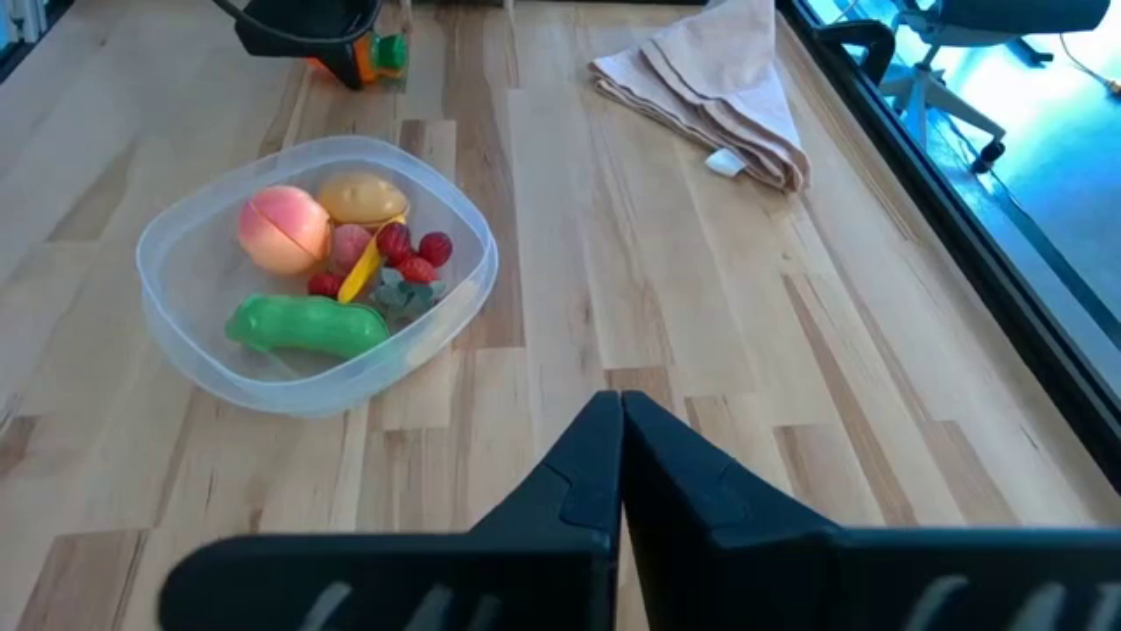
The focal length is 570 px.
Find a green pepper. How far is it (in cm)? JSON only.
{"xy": [309, 323], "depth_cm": 29.5}
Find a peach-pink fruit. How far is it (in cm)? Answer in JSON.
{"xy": [286, 223], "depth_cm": 31.5}
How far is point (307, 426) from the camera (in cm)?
29.5
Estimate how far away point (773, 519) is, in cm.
6.1
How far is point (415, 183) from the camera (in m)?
0.356
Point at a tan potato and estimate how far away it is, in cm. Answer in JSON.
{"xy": [365, 193], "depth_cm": 34.5}
